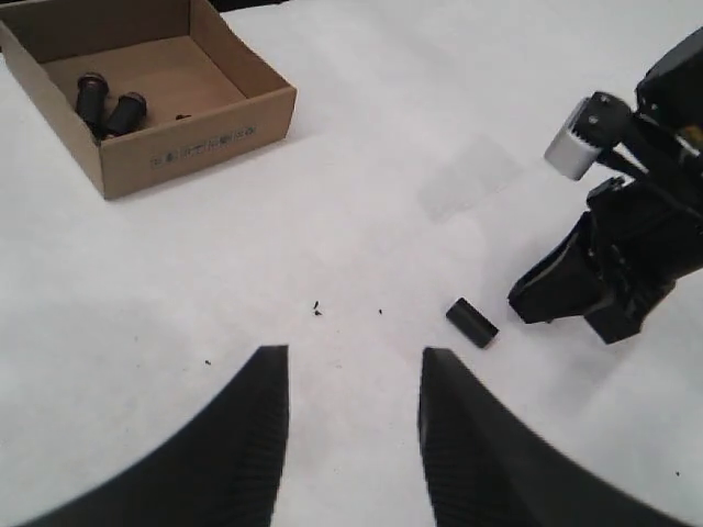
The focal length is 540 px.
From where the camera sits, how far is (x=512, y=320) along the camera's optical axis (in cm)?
39.6

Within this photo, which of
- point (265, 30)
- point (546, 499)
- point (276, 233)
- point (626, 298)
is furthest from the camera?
point (265, 30)

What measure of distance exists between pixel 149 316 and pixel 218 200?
0.103 m

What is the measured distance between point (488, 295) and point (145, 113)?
29.0 centimetres

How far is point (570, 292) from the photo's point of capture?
1.103 ft

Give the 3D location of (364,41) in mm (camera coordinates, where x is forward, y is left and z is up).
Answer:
(572, -13, 209)

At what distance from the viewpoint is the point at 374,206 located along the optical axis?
427 mm

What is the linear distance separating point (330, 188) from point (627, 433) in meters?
0.270

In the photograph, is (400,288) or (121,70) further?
(121,70)

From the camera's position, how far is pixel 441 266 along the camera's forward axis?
0.409 meters

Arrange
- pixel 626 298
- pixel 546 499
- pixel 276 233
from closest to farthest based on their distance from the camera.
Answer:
pixel 546 499
pixel 626 298
pixel 276 233

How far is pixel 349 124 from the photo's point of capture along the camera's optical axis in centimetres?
48.2

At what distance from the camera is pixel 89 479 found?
0.261m

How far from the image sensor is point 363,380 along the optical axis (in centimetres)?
33.3

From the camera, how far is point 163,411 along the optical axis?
28.9cm

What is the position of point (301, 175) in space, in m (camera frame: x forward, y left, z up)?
(0.426, 0.040, 0.051)

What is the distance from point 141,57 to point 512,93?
375 millimetres

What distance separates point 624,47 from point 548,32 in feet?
0.412

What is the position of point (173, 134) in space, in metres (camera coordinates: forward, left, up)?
(0.350, 0.115, 0.068)

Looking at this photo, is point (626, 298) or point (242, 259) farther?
point (242, 259)

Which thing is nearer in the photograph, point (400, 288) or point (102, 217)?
point (102, 217)

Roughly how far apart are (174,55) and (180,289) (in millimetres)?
232

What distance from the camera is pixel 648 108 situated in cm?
27.6
